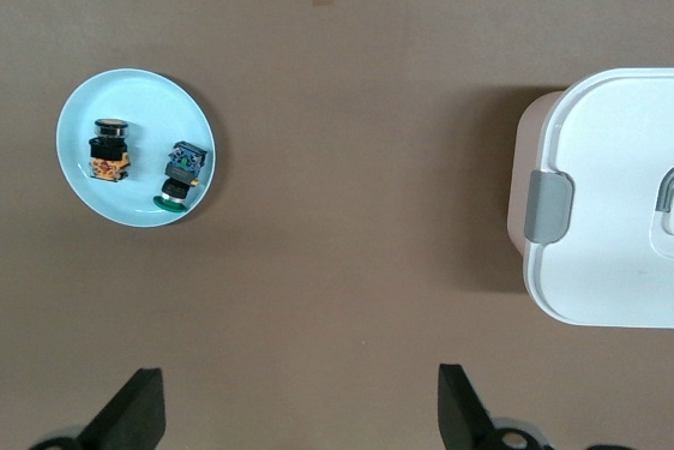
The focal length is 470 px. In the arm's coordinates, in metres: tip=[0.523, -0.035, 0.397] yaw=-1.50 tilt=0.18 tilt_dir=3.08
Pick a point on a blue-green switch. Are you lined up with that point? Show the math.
Blue-green switch: at (182, 173)
Spot straight below the gripper: (332, 162)
Offset right in the image ≈ -0.171 m
Offset up in the image ≈ -0.004 m
Image right, in the arm's axes = (cos(yaw), sin(yaw)) = (cos(-1.50), sin(-1.50)) = (0.071, -0.997)
Image up, in the arm's axes = (-sin(yaw), cos(yaw)) = (0.997, 0.071)
Move = offset right · image right + offset up · image up = -0.171 · (0.071, -0.997) + (-0.004) · (0.997, 0.071) = (-0.016, 0.170) m
New position = tip + move = (0.523, -0.035) + (-0.016, 0.170) = (0.507, 0.135) m
Distance to move = √((-0.016)² + 0.170²) = 0.171 m
Lined up (within 0.02 m)? 0.171 ≥ 0.02, so no
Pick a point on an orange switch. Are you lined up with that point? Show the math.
Orange switch: at (112, 148)
Spot straight below the gripper: (332, 162)
Offset right in the image ≈ -0.249 m
Offset up in the image ≈ 0.027 m
Image right, in the arm's axes = (cos(yaw), sin(yaw)) = (cos(-1.50), sin(-1.50)) = (0.071, -0.997)
Image up, in the arm's axes = (-sin(yaw), cos(yaw)) = (0.997, 0.071)
Move = offset right · image right + offset up · image up = -0.249 · (0.071, -0.997) + 0.027 · (0.997, 0.071) = (0.009, 0.250) m
New position = tip + move = (0.523, -0.035) + (0.009, 0.250) = (0.532, 0.215) m
Distance to move = √(0.009² + 0.250²) = 0.250 m
Lined up (within 0.02 m)? 0.250 ≥ 0.02, so no
